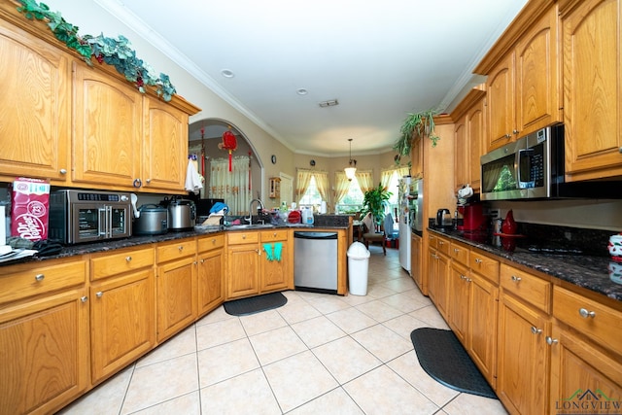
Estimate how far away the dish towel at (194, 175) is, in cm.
231.4
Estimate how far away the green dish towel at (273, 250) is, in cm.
279.1
